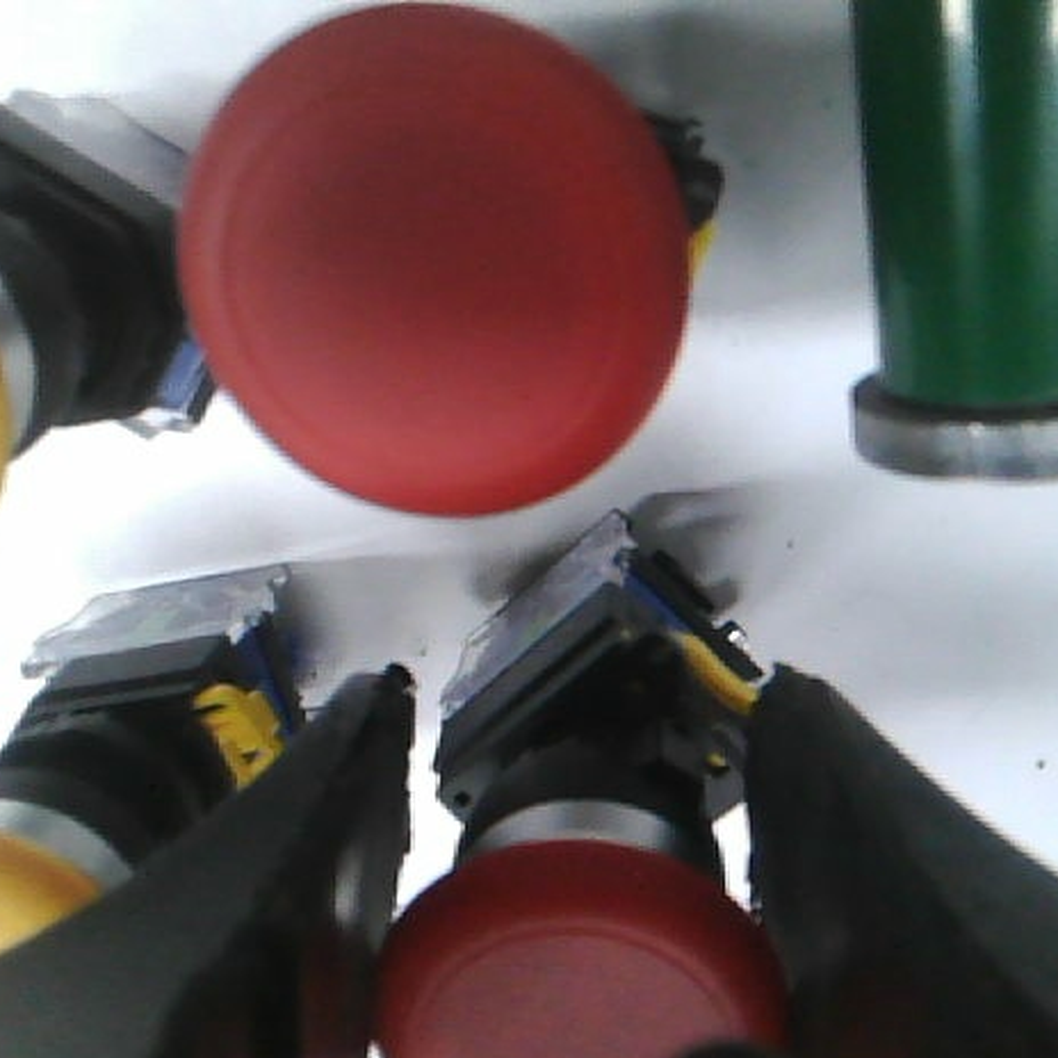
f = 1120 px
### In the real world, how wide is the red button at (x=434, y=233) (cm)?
3.8 centimeters

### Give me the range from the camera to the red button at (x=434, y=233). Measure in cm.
8.0 centimeters

